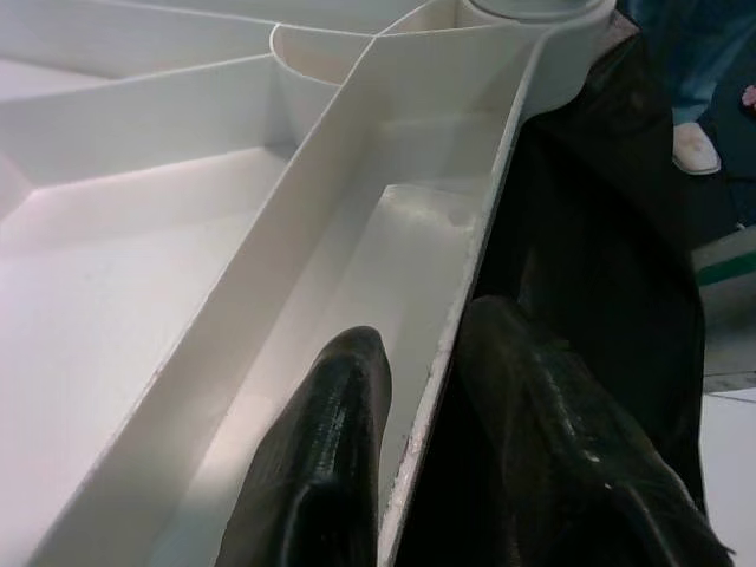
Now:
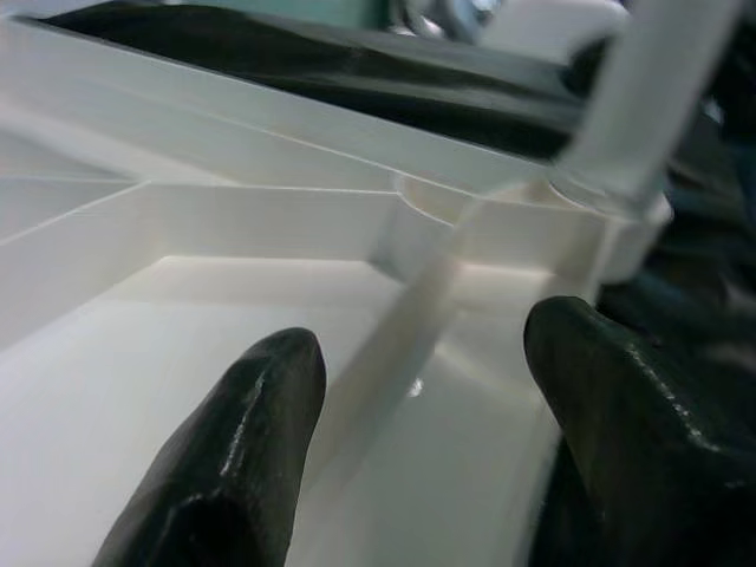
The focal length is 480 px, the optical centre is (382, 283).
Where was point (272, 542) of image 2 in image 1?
on the gripper
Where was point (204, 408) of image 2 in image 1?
on the gripper
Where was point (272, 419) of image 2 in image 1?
on the gripper
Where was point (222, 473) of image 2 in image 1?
on the gripper
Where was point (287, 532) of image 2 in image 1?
on the gripper
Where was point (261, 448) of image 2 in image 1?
on the gripper
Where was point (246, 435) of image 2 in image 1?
on the gripper
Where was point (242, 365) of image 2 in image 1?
on the gripper
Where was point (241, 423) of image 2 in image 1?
on the gripper
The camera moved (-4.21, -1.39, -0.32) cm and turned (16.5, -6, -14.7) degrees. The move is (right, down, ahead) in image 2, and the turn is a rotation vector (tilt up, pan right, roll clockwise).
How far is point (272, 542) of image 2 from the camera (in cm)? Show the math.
In image 1: it moves with the camera, so can't triangulate
Estimated depth ≈ 6.3 cm
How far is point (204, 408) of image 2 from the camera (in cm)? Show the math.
In image 1: it moves with the camera, so can't triangulate
Estimated depth ≈ 6.6 cm
